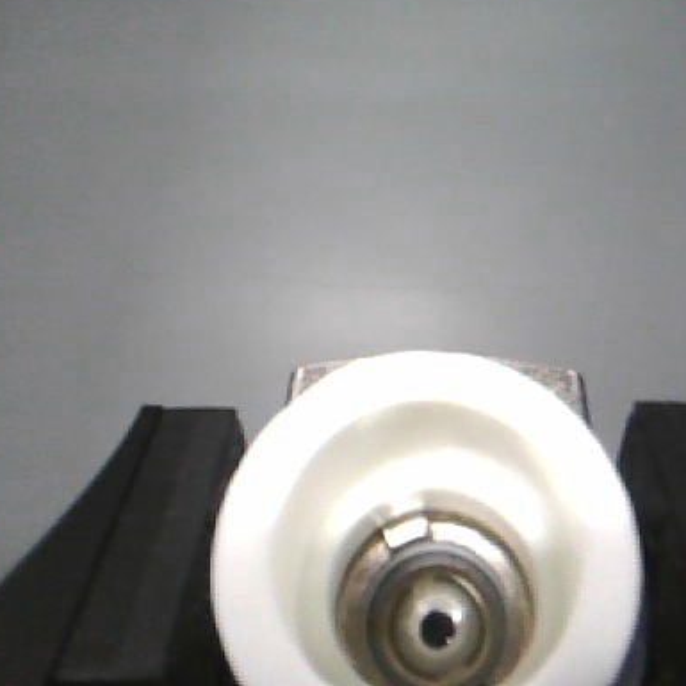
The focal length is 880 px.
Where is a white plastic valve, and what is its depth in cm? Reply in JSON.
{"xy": [426, 524], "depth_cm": 11.2}
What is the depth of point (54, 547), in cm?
9.5
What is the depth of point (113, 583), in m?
0.088
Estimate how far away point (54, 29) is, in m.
1.746
